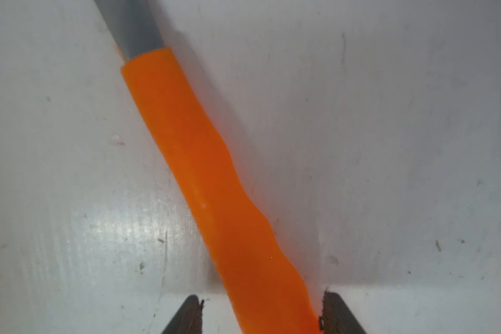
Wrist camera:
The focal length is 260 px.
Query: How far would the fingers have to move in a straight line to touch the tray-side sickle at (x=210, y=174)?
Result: Estimated at 48 millimetres.
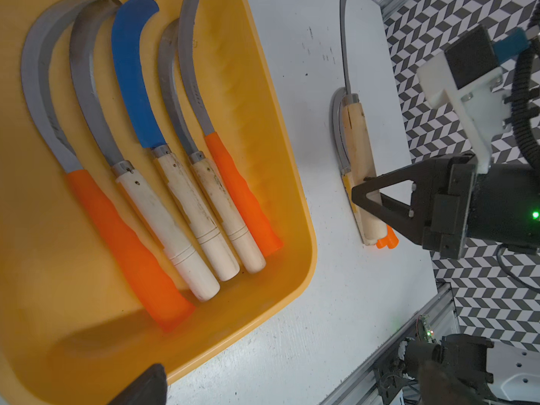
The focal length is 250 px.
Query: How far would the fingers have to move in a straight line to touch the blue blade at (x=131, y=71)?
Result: Estimated at 265 millimetres.
